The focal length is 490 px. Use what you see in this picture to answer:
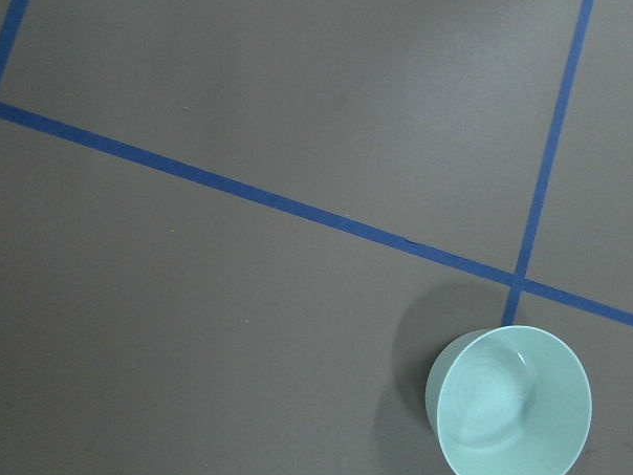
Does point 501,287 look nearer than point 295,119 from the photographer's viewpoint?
No

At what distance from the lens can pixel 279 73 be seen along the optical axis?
0.351 meters

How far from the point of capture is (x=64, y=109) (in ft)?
1.064

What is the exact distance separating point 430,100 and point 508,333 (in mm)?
184

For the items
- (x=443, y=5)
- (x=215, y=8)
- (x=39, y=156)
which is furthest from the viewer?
(x=443, y=5)

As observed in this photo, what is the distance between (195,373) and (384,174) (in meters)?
0.198

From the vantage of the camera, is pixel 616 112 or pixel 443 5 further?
pixel 616 112

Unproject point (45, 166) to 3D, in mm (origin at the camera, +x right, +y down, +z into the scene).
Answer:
(-180, -47, 322)

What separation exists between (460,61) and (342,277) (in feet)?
0.627

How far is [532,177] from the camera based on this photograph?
0.388m

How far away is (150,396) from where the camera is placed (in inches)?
13.13

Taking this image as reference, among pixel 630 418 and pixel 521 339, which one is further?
pixel 630 418

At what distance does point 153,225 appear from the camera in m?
0.335

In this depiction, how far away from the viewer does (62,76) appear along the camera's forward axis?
1.063ft

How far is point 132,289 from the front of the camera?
13.07 inches

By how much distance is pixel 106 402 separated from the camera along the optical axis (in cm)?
32.8

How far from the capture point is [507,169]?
384 mm

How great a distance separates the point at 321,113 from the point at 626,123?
26.0 centimetres

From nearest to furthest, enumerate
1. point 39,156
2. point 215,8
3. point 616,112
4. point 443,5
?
point 39,156
point 215,8
point 443,5
point 616,112

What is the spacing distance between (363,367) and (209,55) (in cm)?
25.1

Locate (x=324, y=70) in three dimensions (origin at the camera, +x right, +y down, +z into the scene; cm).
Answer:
(0.6, -12.3, 35.7)

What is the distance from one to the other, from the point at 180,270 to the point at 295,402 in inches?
4.93

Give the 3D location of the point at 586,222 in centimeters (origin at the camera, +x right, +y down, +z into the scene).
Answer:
(22.0, -1.2, 39.7)
